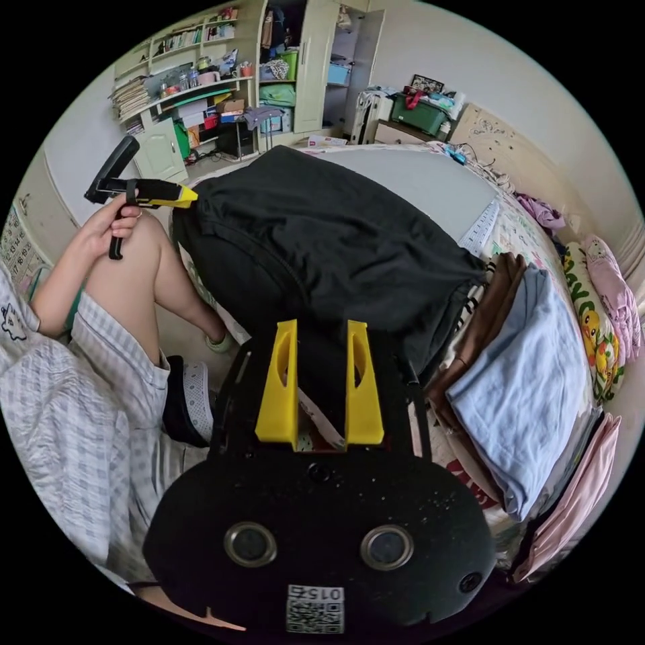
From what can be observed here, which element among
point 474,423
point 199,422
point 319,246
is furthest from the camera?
point 199,422

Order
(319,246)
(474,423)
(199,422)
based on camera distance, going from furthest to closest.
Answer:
(199,422) → (319,246) → (474,423)

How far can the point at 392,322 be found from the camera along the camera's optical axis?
0.203 meters

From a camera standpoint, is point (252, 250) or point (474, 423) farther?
point (252, 250)

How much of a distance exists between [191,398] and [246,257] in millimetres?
351

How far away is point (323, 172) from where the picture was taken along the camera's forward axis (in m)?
0.296

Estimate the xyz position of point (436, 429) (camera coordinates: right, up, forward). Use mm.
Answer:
(148, -130, 191)

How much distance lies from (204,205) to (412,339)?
38.9 centimetres

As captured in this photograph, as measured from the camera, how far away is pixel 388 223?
257 millimetres

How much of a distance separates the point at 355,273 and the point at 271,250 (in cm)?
11.3

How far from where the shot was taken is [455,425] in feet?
0.549

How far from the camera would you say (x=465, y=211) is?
1.237 ft

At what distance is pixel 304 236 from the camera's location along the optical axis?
0.784 ft

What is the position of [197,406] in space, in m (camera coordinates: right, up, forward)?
(-0.277, -0.181, 0.352)

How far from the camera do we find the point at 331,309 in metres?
0.204

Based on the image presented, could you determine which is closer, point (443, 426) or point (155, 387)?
point (443, 426)

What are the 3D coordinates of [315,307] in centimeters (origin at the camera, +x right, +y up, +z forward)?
(-0.4, 2.1, 20.6)

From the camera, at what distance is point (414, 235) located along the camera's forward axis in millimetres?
252

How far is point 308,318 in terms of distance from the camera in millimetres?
211

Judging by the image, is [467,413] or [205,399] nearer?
[467,413]

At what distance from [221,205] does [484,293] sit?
472 millimetres

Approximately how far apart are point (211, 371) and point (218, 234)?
22.26 inches

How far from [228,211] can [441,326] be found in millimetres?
354
